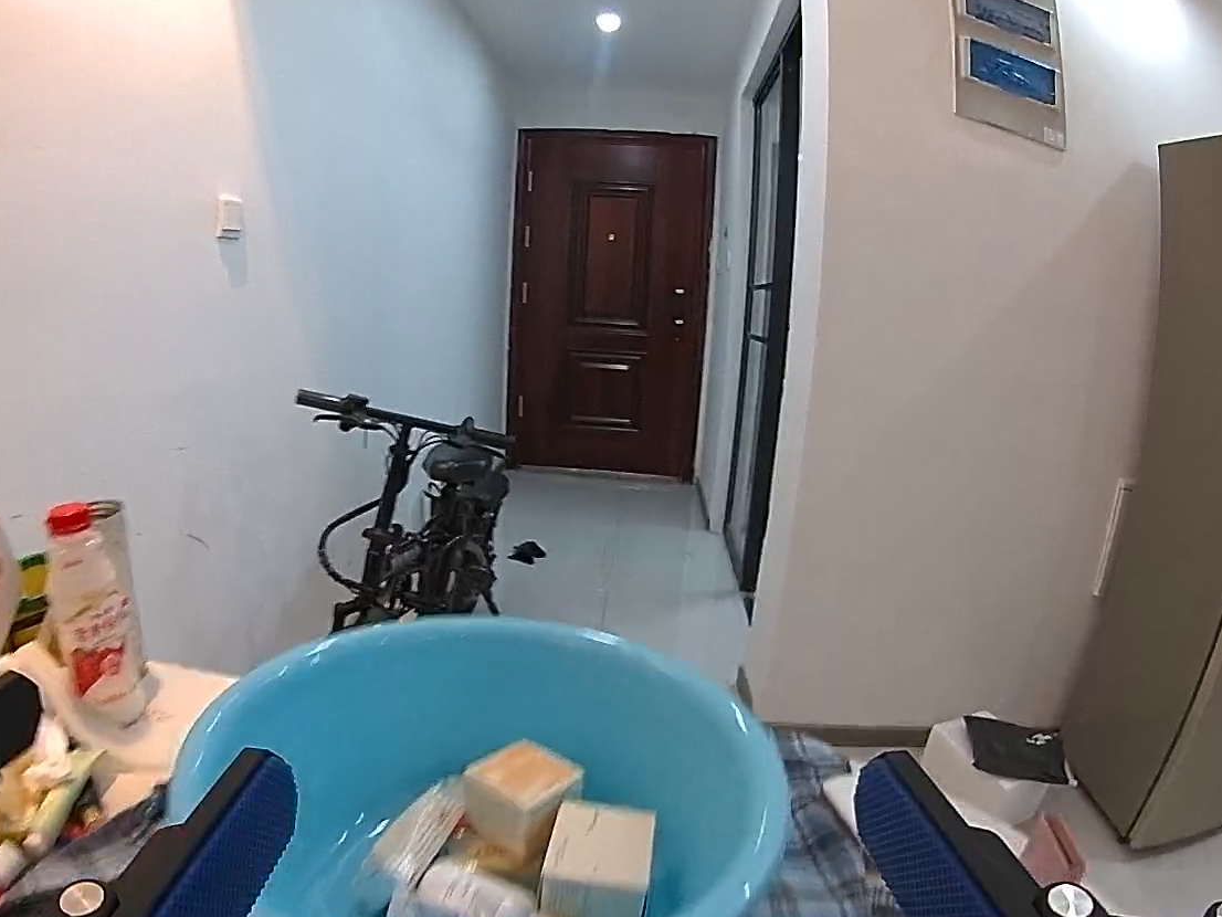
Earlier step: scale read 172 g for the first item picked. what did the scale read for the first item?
It read 172 g.

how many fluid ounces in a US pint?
A US pint is 16 US fluid ounces.

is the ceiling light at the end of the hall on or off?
on

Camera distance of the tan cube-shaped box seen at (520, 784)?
Roughly 0.37 metres.

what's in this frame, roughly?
A blue basin holding small boxes and other items sits between two gripper fingers, with a hallway, a bike-like vehicle and a dark red-brown door behind it.

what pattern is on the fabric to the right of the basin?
plaid / checked

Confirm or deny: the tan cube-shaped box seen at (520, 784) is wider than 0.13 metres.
No.

